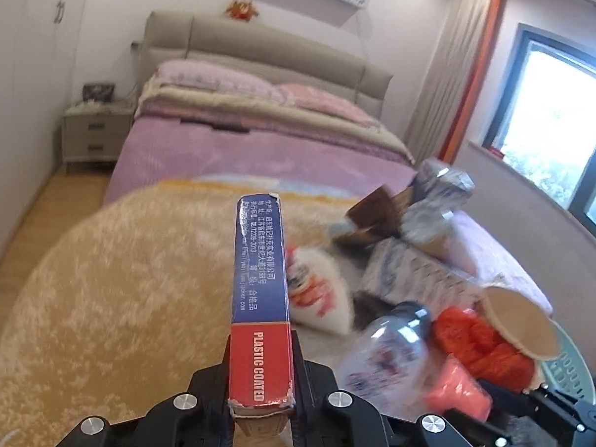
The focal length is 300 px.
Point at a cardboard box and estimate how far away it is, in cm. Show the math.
Location: (260, 347)
Endpoints: (232, 314), (288, 314)
Apparent span = 288 − 232 = 56 px
Actual span ≈ 1.7 cm
Distance = focal length × actual span / apparent span = 300 × 1.7 / 56 = 9.1 cm
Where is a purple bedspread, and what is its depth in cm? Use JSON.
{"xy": [161, 147], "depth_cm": 97.7}
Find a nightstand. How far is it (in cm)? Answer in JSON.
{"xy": [95, 131], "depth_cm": 157.8}
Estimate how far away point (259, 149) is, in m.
1.196
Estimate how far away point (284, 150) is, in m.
1.269
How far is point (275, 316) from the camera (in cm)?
8.8
